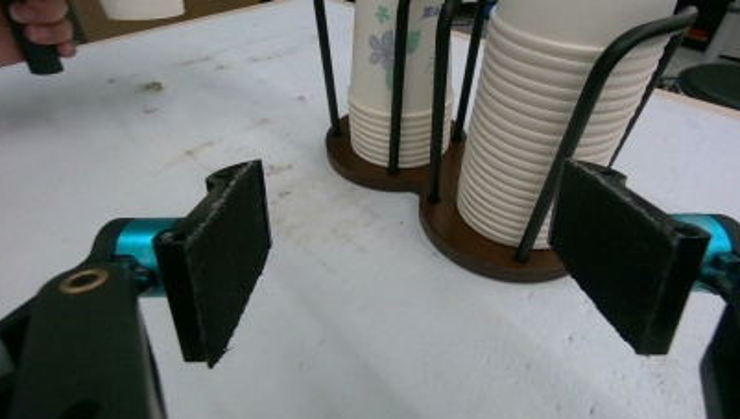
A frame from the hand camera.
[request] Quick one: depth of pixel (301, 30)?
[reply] Maybe 21.1 in.
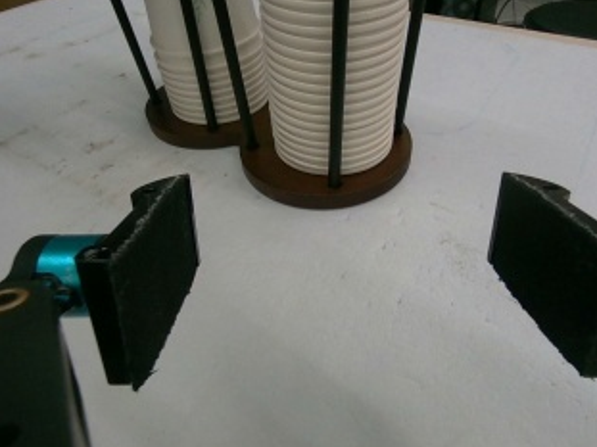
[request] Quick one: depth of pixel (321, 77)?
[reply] Maybe 7.5 in.
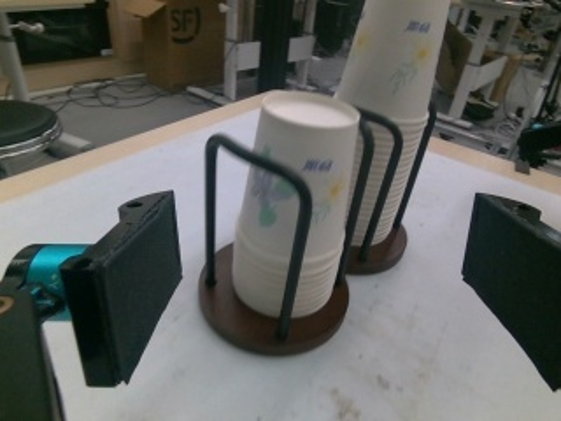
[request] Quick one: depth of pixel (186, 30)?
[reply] Maybe 92.9 in.
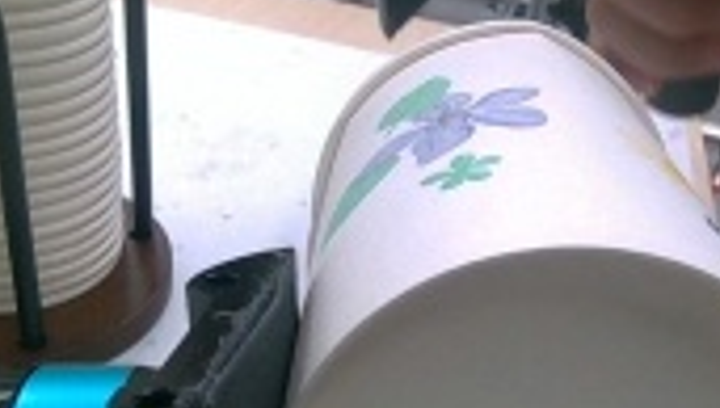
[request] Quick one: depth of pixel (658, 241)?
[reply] Maybe 2.9 in.
